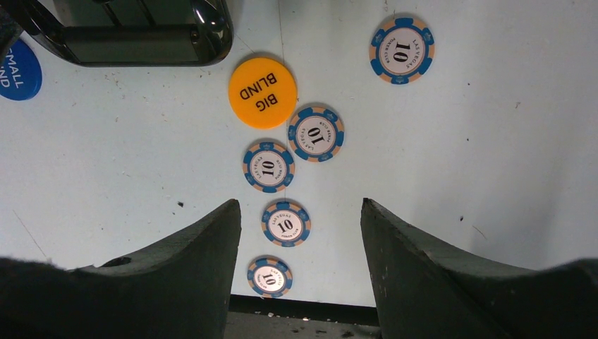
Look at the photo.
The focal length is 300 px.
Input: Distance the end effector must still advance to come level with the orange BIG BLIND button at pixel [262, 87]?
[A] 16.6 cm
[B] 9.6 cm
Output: [B] 9.6 cm
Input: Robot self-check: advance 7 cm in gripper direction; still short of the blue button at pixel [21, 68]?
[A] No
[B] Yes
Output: [B] Yes
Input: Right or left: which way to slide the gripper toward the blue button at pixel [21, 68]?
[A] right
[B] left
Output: [B] left
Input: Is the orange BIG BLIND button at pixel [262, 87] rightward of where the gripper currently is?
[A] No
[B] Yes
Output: [A] No
